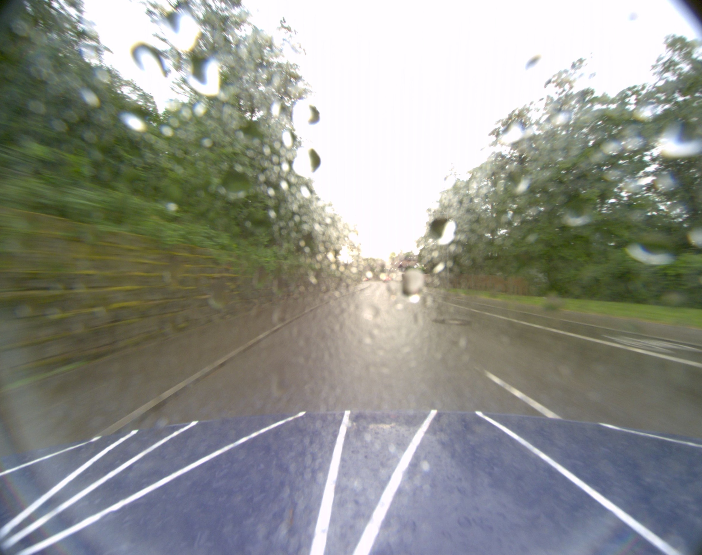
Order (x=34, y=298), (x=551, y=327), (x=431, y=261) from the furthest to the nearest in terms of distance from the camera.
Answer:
(x=431, y=261) > (x=551, y=327) > (x=34, y=298)

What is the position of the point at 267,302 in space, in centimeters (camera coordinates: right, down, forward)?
(-441, 130, 1330)

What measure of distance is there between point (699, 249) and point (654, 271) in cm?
2070

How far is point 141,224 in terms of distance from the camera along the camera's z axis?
743 centimetres

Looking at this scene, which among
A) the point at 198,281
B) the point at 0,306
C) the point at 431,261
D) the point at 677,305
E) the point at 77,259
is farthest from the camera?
the point at 431,261

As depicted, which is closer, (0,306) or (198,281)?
(0,306)

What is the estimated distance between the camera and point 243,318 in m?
10.3

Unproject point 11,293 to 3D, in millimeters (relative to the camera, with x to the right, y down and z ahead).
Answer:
(-5222, 243, 3854)

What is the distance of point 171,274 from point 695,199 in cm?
3878

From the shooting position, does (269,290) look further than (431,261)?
No

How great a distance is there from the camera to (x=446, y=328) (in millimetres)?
8796

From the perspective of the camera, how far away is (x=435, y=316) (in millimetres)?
12154

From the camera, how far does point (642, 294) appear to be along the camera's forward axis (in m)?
12.6

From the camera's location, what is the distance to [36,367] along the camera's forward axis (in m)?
3.90

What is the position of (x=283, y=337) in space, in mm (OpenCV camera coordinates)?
(-1994, 1754, 7432)

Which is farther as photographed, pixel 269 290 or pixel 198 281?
pixel 269 290

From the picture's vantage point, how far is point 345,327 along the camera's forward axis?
9.20 meters

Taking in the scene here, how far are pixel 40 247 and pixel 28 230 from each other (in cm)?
31

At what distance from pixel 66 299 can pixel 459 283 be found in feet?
115

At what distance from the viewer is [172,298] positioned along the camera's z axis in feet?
22.8

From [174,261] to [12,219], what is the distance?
3.65m

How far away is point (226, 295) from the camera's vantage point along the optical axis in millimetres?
9875

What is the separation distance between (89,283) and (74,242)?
93 centimetres
